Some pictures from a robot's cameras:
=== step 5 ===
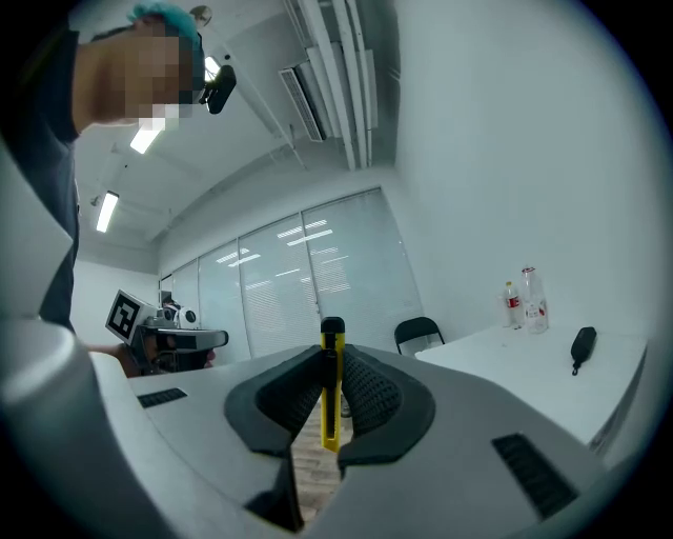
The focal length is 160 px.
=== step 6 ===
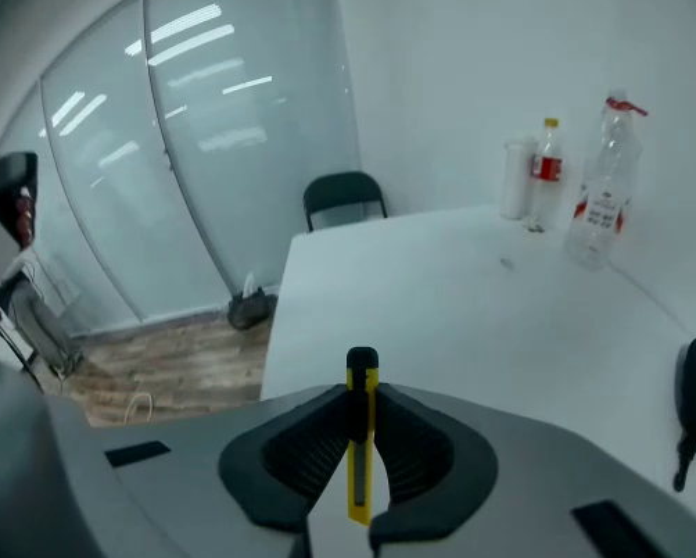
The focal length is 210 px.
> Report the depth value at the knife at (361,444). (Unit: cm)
9
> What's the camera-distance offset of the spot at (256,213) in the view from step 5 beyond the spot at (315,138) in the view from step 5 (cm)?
66
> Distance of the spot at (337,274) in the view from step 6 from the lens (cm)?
35
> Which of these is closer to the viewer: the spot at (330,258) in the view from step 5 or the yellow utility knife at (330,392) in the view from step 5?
yellow utility knife at (330,392) in the view from step 5
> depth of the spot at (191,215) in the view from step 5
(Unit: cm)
265
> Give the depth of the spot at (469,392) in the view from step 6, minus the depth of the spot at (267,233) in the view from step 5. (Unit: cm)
-196
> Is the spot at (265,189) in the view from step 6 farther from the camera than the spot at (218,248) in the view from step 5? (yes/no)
No.
